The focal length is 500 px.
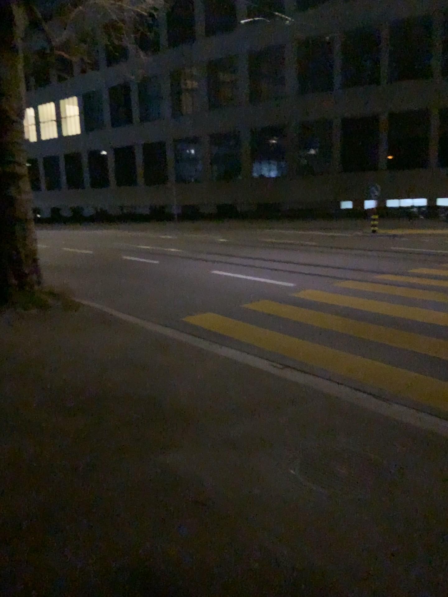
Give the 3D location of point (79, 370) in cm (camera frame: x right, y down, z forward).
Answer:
(-142, 78, 493)

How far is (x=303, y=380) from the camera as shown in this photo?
185 inches

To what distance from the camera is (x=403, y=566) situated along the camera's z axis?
7.09ft

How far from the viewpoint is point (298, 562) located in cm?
220

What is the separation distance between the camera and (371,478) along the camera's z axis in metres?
2.91

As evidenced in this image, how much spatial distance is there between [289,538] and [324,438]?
117 cm

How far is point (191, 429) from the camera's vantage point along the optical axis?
3613 mm

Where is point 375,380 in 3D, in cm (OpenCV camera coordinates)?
(140, 81, 458)

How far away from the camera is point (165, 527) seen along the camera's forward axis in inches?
97.4

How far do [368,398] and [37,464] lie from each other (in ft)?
8.58

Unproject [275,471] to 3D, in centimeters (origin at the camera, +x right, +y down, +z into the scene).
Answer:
(31, 107, 299)

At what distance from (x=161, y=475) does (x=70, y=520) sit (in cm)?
58

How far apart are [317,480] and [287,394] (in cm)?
147

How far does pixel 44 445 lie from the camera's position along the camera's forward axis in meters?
3.37

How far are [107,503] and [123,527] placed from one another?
0.79 feet

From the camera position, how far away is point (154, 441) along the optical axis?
11.2ft

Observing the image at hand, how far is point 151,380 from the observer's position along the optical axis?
4.72 m
